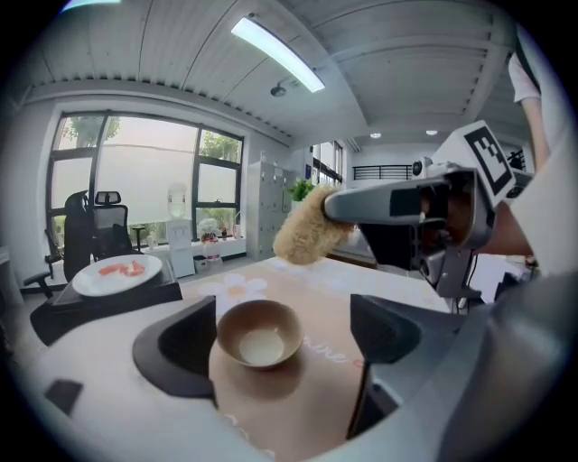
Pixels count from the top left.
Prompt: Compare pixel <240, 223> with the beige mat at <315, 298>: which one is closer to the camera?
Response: The beige mat at <315, 298>.

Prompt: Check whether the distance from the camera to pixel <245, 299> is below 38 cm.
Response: Yes.

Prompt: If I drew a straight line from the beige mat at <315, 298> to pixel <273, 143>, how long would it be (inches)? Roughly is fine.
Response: About 136 in.

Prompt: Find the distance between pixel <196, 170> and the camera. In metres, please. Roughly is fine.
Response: About 2.07 m.

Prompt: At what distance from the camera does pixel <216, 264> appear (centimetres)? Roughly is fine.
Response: About 202 cm.

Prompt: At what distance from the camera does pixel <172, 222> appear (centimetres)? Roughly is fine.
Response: About 148 cm.

